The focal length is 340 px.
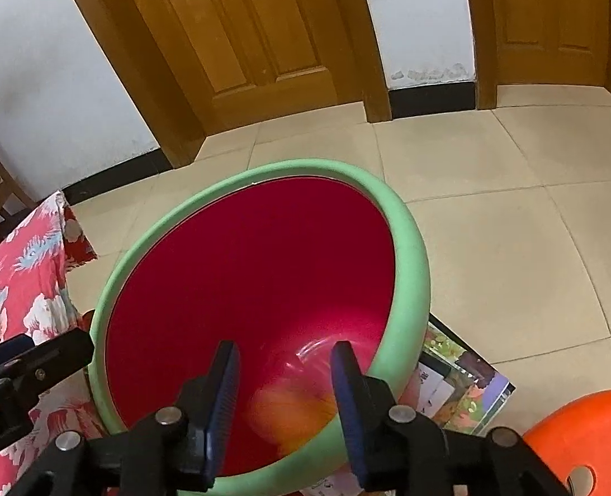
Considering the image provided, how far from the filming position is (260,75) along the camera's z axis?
1342 millimetres

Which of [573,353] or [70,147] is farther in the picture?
[70,147]

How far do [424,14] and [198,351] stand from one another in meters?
1.19

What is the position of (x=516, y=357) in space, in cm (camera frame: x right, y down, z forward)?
(44.3, 22.2, 59.3)

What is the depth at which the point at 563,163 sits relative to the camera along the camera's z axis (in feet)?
2.87

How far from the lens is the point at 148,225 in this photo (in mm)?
1260

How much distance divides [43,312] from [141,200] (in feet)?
4.31

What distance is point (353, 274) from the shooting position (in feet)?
1.10

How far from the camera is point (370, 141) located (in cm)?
118.7

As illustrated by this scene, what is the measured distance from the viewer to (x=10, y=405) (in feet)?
0.23

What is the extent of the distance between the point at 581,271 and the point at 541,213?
20.8 centimetres

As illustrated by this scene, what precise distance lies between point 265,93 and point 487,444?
1534 mm

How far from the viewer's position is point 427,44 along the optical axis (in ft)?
3.29

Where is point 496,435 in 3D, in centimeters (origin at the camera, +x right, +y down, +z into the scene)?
(4.8, 4.5, 6.6)

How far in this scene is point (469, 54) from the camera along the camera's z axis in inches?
39.56

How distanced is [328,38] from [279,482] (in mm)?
1438

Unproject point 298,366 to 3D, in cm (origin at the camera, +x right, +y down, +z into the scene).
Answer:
(-0.7, 14.4, 40.0)

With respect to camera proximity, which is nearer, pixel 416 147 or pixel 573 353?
pixel 573 353

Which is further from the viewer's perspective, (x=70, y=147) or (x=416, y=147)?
(x=70, y=147)

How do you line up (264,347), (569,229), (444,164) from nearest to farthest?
(264,347)
(569,229)
(444,164)

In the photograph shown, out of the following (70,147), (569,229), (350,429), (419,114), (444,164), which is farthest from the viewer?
(70,147)

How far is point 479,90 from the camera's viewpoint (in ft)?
3.59

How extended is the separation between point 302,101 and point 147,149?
732mm
